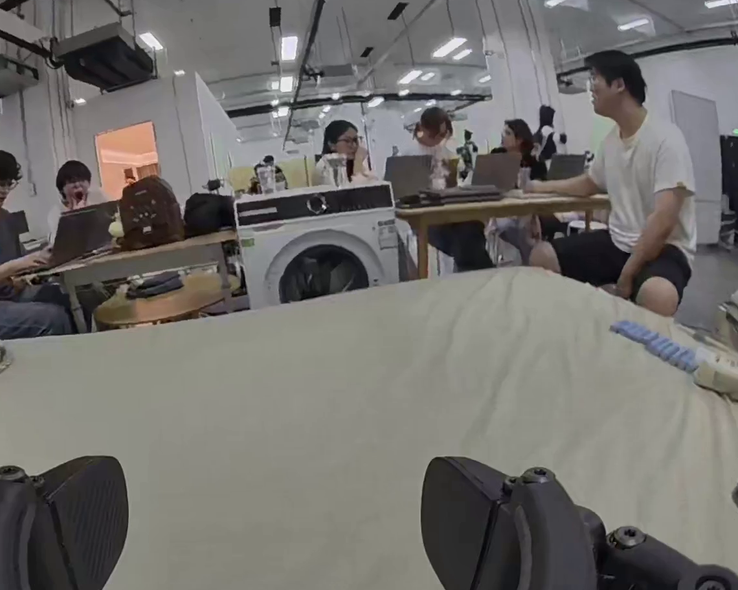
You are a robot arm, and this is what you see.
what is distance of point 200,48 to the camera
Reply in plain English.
Looking through the camera, point 200,48 is about 5.29 m away.
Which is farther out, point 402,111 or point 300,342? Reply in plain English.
Out of point 402,111 and point 300,342, the one further from the camera is point 402,111.
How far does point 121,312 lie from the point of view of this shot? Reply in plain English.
From where the picture was taken, point 121,312 is about 1.42 m away.
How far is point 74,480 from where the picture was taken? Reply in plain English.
The depth of point 74,480 is 0.06 m.
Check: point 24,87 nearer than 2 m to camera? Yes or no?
No.
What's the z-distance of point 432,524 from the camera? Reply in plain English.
Point 432,524 has a depth from the camera of 0.09 m.
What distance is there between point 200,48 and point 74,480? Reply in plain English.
Between point 200,48 and point 74,480, the distance is 7.55 m.
